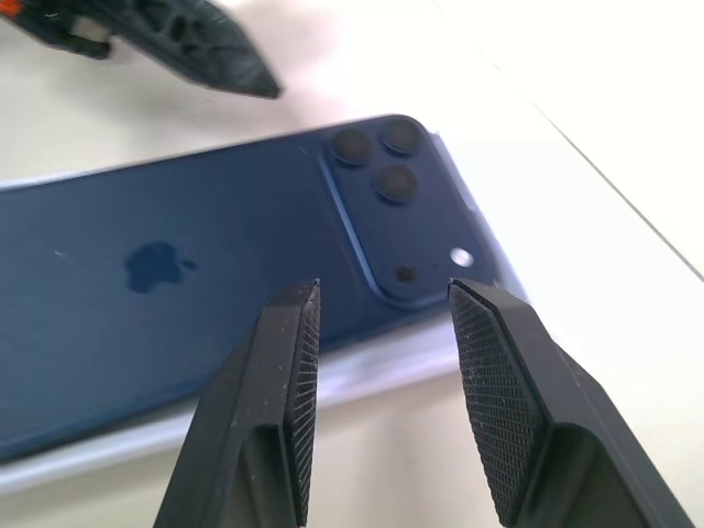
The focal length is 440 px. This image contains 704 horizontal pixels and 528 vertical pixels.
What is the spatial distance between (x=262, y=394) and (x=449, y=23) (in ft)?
0.91

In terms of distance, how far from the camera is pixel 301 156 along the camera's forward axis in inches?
5.73

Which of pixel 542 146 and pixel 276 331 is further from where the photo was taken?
pixel 542 146

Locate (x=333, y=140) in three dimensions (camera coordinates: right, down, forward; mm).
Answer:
(-4, -41, 147)

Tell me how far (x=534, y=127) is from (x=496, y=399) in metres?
0.20

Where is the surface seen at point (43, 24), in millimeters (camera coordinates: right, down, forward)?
(-114, -89, 162)

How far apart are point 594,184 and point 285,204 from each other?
16.1 cm

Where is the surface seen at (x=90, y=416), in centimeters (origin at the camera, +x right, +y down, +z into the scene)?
(-6.3, 3.8, 10.6)

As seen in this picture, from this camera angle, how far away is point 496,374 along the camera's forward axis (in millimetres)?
71

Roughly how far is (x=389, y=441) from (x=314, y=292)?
6.4 cm

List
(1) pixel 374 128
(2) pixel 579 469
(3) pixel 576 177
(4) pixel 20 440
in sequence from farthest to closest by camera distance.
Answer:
1. (3) pixel 576 177
2. (1) pixel 374 128
3. (4) pixel 20 440
4. (2) pixel 579 469

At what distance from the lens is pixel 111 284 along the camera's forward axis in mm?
116

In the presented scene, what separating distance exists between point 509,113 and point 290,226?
160 millimetres

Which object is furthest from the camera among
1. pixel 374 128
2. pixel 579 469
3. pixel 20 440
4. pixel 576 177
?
pixel 576 177

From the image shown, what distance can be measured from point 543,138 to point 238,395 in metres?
0.22

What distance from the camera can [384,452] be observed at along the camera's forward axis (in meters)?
0.13

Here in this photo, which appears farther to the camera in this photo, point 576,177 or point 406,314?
point 576,177

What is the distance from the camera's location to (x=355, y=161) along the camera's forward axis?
0.14 m

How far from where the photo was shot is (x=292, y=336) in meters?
0.07

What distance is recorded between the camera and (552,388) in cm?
6.1

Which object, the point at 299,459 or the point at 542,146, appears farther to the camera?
the point at 542,146

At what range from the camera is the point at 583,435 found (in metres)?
0.06

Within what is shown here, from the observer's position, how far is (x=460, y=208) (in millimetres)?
148
